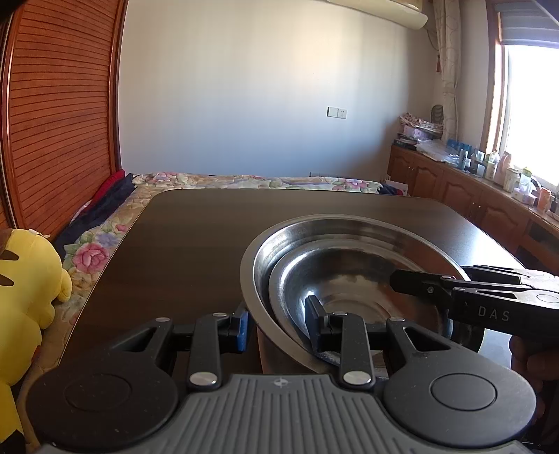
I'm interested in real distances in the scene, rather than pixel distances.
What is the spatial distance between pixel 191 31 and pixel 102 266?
6.500 feet

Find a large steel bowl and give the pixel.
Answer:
(261, 270)

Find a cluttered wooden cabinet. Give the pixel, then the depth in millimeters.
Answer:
[454, 181], 1430 millimeters

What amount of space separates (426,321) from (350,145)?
7.336ft

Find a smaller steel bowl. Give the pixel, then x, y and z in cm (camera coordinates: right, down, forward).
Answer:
[349,279], at (5.6, 3.3, 21.4)

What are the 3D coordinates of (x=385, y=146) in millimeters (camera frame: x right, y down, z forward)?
(953, -890, 2177)

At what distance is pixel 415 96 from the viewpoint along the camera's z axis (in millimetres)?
1944

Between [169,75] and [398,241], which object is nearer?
[398,241]

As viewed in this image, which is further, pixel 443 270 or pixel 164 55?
pixel 164 55

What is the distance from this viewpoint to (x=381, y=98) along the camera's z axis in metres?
1.95

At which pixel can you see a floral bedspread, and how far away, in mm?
(245, 181), 1381 mm

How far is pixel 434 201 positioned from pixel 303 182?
924mm

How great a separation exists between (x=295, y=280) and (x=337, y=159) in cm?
220.5

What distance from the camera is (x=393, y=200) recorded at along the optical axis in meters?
0.54

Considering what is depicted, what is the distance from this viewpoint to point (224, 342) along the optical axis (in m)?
0.09

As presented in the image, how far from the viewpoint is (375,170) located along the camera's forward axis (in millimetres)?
2293

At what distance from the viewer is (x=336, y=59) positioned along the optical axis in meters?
1.75

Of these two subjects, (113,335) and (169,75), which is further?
(169,75)

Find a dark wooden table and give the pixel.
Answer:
(192,237)

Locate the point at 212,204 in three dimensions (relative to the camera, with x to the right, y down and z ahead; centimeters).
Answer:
(-12.2, -6.3, 43.1)

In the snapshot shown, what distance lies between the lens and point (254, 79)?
1778 mm

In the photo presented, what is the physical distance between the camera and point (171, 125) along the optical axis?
1.85m
